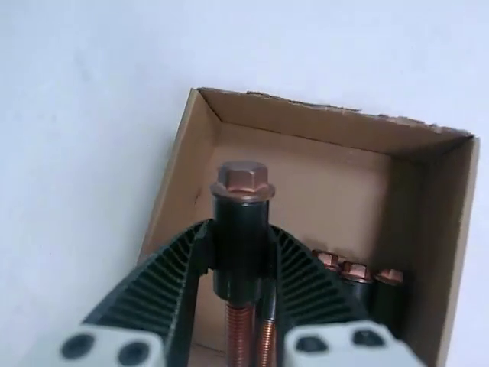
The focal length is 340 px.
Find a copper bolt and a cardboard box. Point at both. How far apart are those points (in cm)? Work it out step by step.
Copper bolt: pixel (241, 183), depth ≈ 11.7 cm
Cardboard box: pixel (376, 189), depth ≈ 22.2 cm
Offset in the image plane ≈ 8.4 cm
Depth offset = 22.2 - 11.7 = 10.5 cm
Straight-line distance = √(offset in the image plane² + depth offset²) = √(8.4² + 10.5²) = 13.4 cm
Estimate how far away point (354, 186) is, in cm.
22.5
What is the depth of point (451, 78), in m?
0.234
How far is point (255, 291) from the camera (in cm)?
13.1
